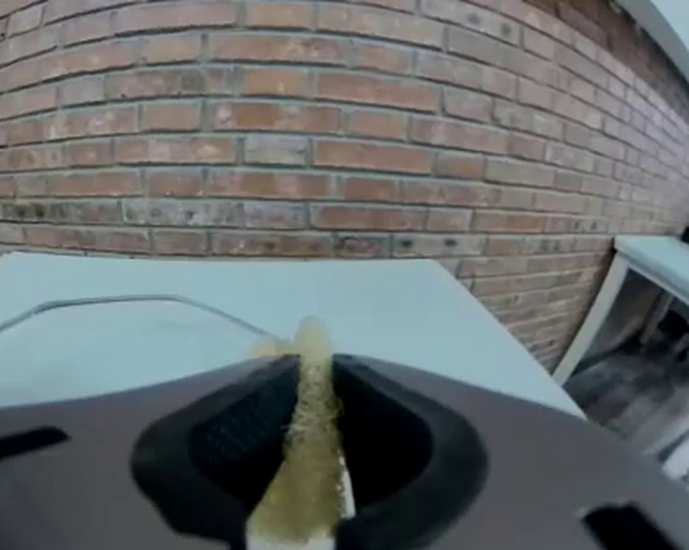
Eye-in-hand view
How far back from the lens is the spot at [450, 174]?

498 millimeters

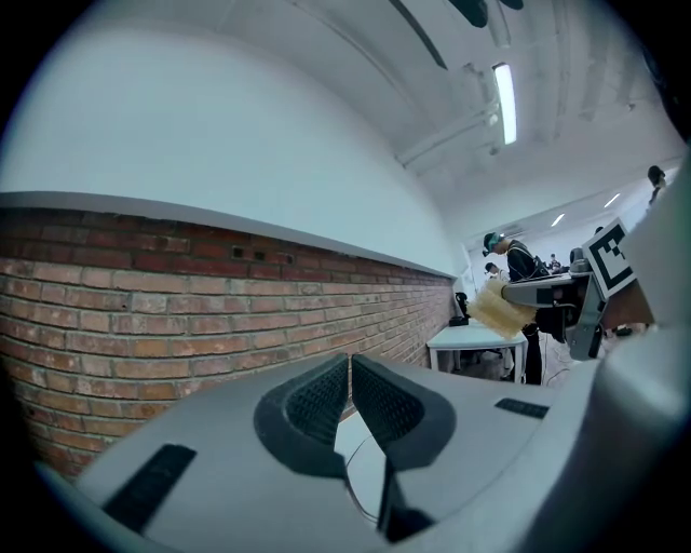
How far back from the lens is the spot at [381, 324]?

928 millimeters

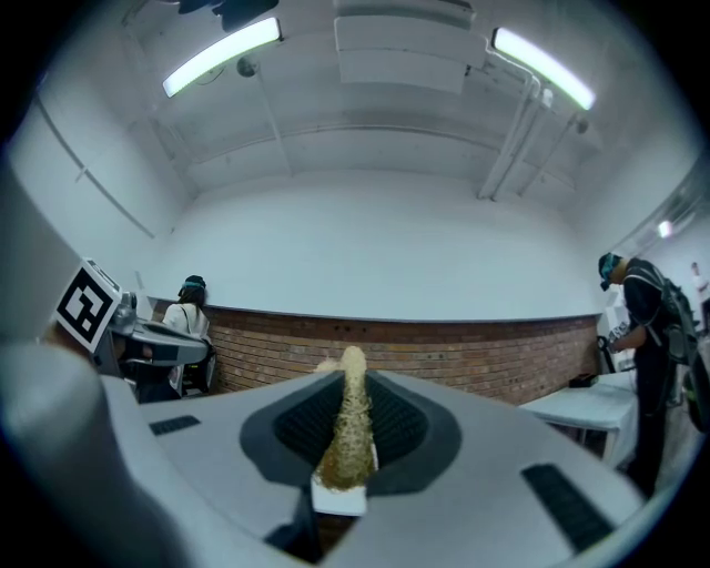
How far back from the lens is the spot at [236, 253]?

1267 millimeters

